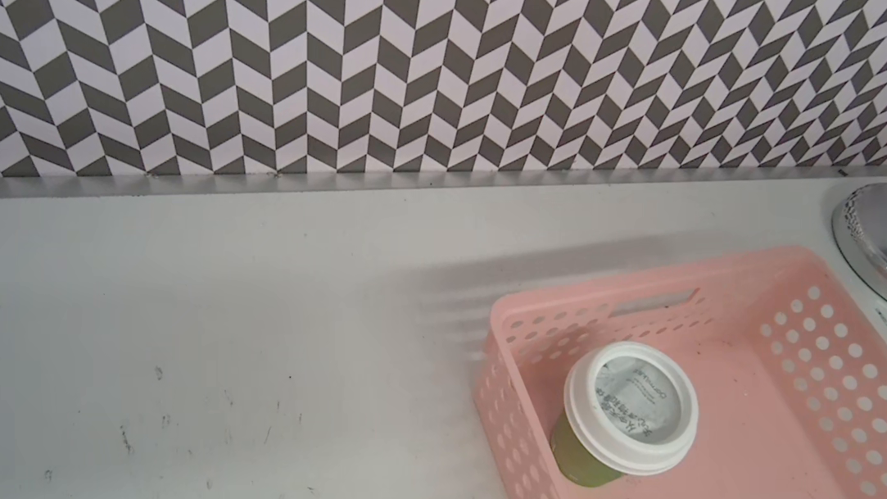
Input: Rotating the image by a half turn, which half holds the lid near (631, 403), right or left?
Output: left
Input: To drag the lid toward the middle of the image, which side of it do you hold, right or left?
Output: left
